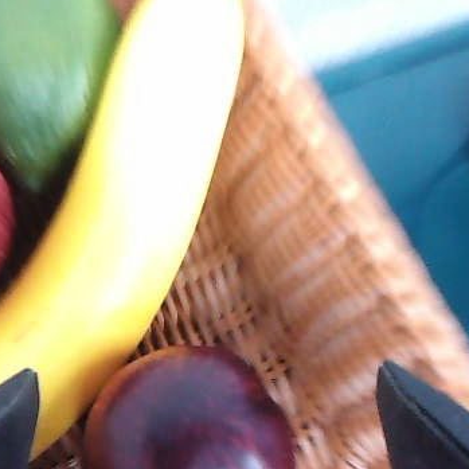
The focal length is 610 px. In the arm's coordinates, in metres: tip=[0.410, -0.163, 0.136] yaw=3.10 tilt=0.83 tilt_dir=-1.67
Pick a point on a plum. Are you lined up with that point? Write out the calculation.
Plum: at (188, 450)
Going straight down, the gripper lands at: (206, 417)
Gap right in the image: about -0.005 m
Gap up in the image: about -0.008 m
Image right, in the arm's axes = (cos(yaw), sin(yaw)) = (cos(3.10), sin(3.10)) = (-0.999, 0.042)
Image up, in the arm's axes = (-sin(yaw), cos(yaw)) = (-0.042, -0.999)
Move = gap right * image right + gap up * image up = -0.005 * (-0.999, 0.042) + (-0.008) * (-0.042, -0.999) = (0.005, 0.008) m
New position = tip + move = (0.410, -0.163) + (0.005, 0.008) = (0.415, -0.155) m
Distance to move = sqrt(0.005^2 + 0.008^2) = 0.009 m
Lined up (within 0.02 m)? 0.009 < 0.02, so yes
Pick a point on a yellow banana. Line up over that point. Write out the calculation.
Yellow banana: at (120, 222)
Going straight down, the gripper lands at: (206, 417)
Gap right in the image: about -0.026 m
Gap up in the image: about 0.059 m
Image right, in the arm's axes = (cos(yaw), sin(yaw)) = (cos(3.10), sin(3.10)) = (-0.999, 0.042)
Image up, in the arm's axes = (-sin(yaw), cos(yaw)) = (-0.042, -0.999)
Move = gap right * image right + gap up * image up = -0.026 * (-0.999, 0.042) + 0.059 * (-0.042, -0.999) = (0.023, -0.060) m
New position = tip + move = (0.410, -0.163) + (0.023, -0.060) = (0.433, -0.223) m
Distance to move = sqrt(0.023^2 + (-0.060)^2) = 0.064 m
Lined up before the move (within 0.02 m)? 0.064 >= 0.02, so no
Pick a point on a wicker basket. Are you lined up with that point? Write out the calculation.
Wicker basket: at (308, 262)
Going straight down, the gripper lands at: (206, 417)
Gap right in the image: about 0.036 m
Gap up in the image: about 0.056 m
Image right, in the arm's axes = (cos(yaw), sin(yaw)) = (cos(3.10), sin(3.10)) = (-0.999, 0.042)
Image up, in the arm's axes = (-sin(yaw), cos(yaw)) = (-0.042, -0.999)
Move = gap right * image right + gap up * image up = 0.036 * (-0.999, 0.042) + 0.056 * (-0.042, -0.999) = (-0.038, -0.054) m
New position = tip + move = (0.410, -0.163) + (-0.038, -0.054) = (0.372, -0.217) m
Distance to move = sqrt((-0.038)^2 + (-0.054)^2) = 0.066 m
Lined up (within 0.02 m)? 0.066 >= 0.02, so no
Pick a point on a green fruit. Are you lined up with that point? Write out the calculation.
Green fruit: at (31, 47)
Going straight down, the gripper lands at: (206, 417)
Gap right in the image: about -0.058 m
Gap up in the image: about 0.115 m
Image right, in the arm's axes = (cos(yaw), sin(yaw)) = (cos(3.10), sin(3.10)) = (-0.999, 0.042)
Image up, in the arm's axes = (-sin(yaw), cos(yaw)) = (-0.042, -0.999)
Move = gap right * image right + gap up * image up = -0.058 * (-0.999, 0.042) + 0.115 * (-0.042, -0.999) = (0.053, -0.117) m
New position = tip + move = (0.410, -0.163) + (0.053, -0.117) = (0.463, -0.280) m
Distance to move = sqrt(0.053^2 + (-0.117)^2) = 0.128 m
Lined up (within 0.02 m)? 0.128 >= 0.02, so no
